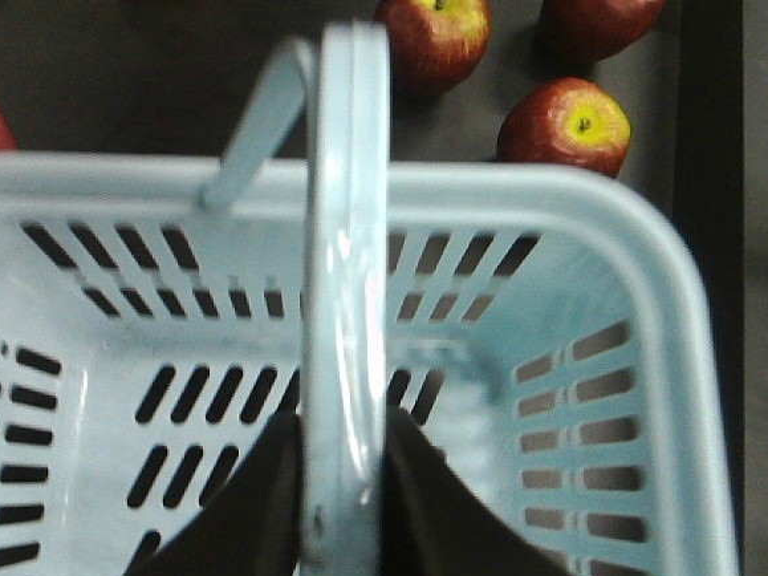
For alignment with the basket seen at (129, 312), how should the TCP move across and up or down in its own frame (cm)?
Shift 10.1 cm left and 5.6 cm down.
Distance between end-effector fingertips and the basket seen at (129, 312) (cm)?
Around 22.9 cm to the basket seen at (129, 312).
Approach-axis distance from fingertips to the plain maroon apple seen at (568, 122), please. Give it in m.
0.290 m along the approach axis.
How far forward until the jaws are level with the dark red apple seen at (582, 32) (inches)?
Around 15.0 in forward.
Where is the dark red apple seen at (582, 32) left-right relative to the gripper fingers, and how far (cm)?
My estimate is 17.2 cm right.
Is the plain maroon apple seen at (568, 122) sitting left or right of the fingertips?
Right, as far as I can tell.
